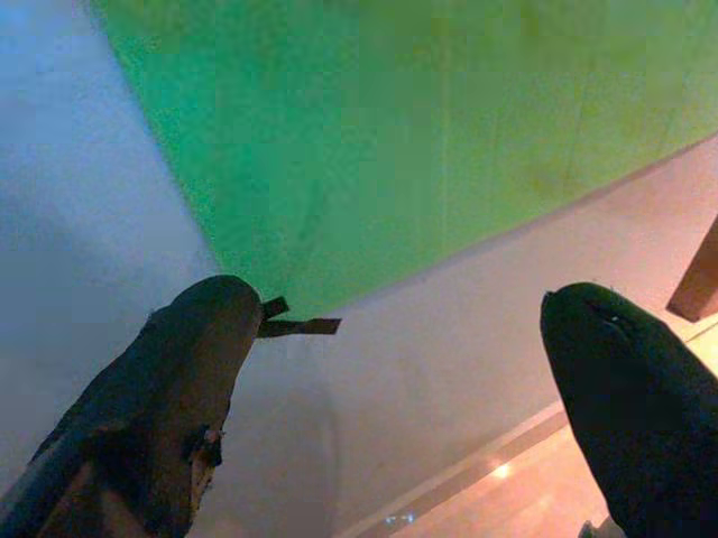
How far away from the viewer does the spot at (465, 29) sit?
~0.265 metres
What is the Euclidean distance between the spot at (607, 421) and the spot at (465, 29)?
~0.252 metres
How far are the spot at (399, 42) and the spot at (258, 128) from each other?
~0.091 metres
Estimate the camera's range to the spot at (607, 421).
~0.076 metres
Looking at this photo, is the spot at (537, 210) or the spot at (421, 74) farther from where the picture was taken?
The spot at (537, 210)
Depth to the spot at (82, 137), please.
~0.213 metres
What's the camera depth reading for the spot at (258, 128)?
~0.246 metres
